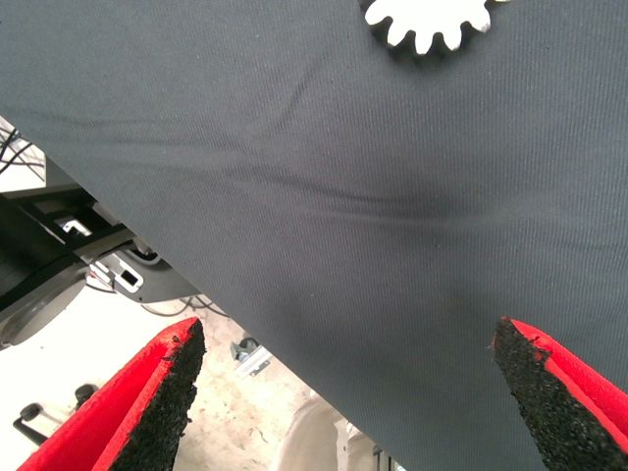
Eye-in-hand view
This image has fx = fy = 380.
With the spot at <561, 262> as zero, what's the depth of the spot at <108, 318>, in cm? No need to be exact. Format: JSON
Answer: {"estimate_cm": 122}
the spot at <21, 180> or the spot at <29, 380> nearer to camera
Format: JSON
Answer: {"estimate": "spot at <21, 180>"}
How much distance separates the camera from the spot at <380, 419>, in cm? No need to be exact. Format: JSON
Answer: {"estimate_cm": 19}
